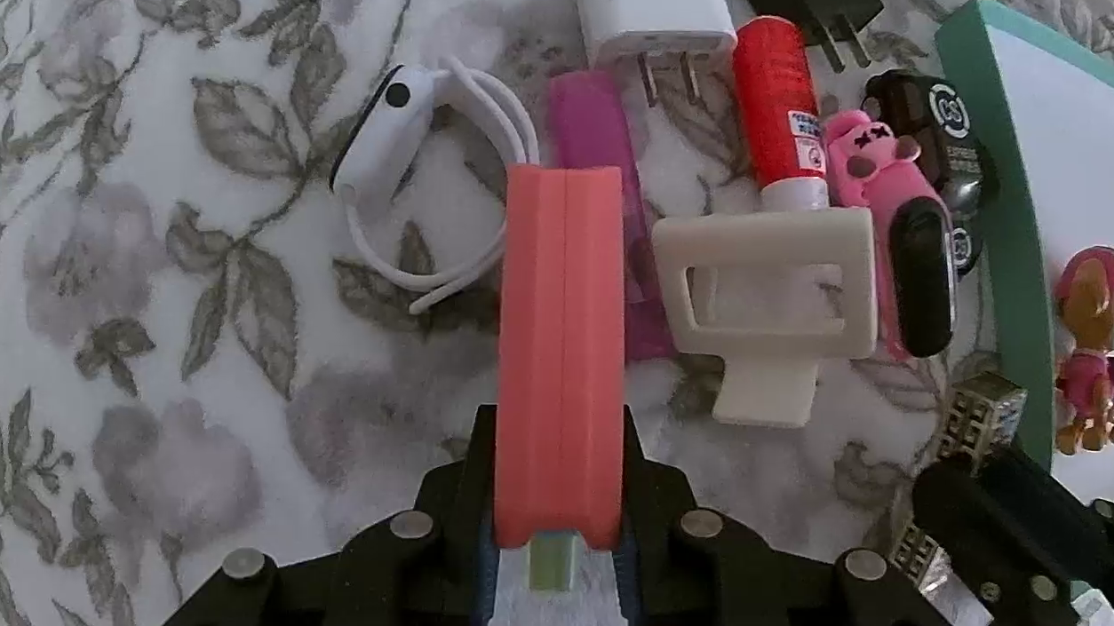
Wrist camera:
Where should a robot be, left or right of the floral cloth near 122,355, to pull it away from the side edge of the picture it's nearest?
right

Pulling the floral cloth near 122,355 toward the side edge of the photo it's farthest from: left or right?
right

